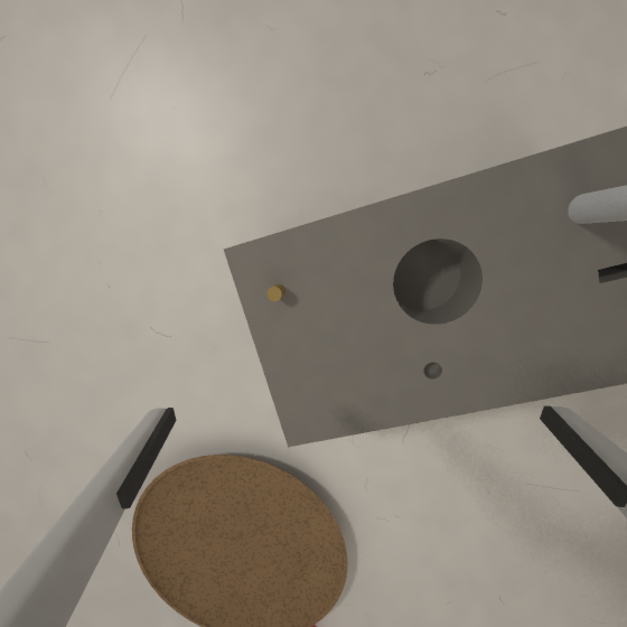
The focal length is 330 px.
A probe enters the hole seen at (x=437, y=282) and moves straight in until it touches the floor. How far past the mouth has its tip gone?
2.6 centimetres
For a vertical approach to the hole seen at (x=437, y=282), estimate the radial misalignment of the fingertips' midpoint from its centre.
3.8 centimetres
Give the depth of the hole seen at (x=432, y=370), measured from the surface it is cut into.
0.5 centimetres
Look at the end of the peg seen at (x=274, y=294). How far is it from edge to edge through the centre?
0.6 centimetres
